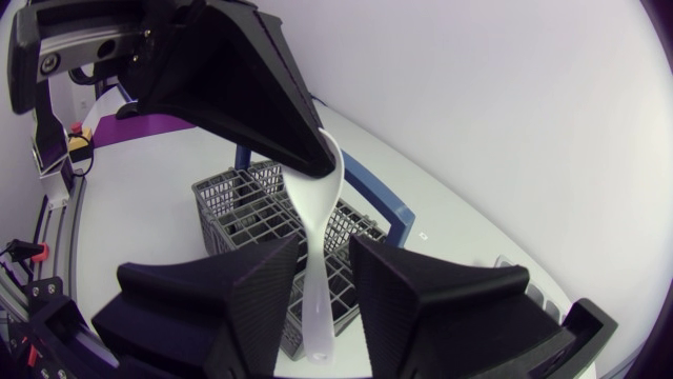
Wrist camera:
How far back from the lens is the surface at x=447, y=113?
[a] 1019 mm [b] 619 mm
[b] 619 mm

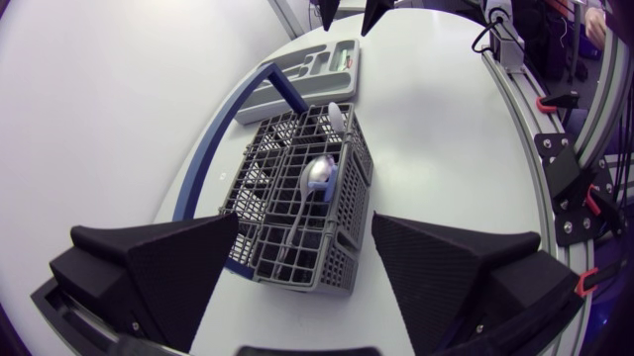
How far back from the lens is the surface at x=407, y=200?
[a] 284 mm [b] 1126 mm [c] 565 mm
[a] 284 mm

